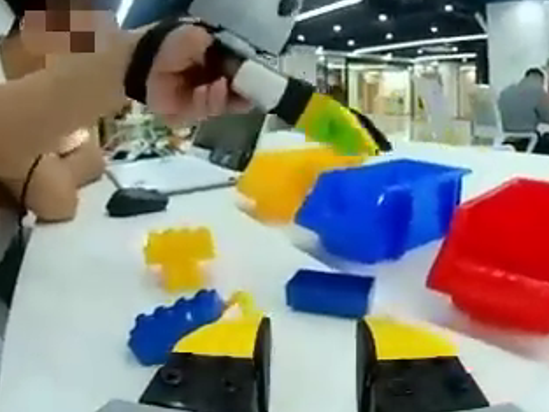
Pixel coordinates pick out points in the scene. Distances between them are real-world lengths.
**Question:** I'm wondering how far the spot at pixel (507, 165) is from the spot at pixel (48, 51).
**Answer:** 986 mm.

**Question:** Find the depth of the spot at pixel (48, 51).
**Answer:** 499 mm.

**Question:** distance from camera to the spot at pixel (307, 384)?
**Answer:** 203 mm.

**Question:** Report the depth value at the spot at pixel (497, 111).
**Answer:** 2433 mm.

